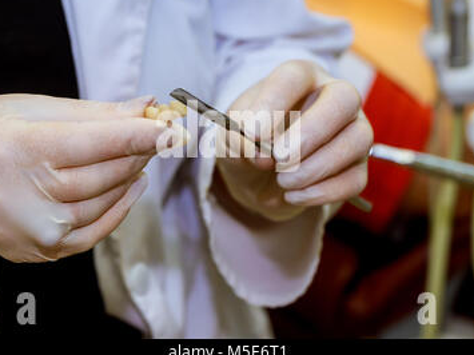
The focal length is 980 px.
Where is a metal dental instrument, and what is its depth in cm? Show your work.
Location: (237, 128)
Endpoints: (172, 91), (370, 208)
Apparent size = √((370 − 172)² + (208 − 91)²) = 230 px
True size ≈ 14.5 cm
Distance from the camera = focal length × true size / apparent size = 980 × 14.5 / 230 = 61.8 cm
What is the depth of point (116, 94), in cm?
74.1
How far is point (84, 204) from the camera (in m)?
0.615
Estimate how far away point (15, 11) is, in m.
0.669
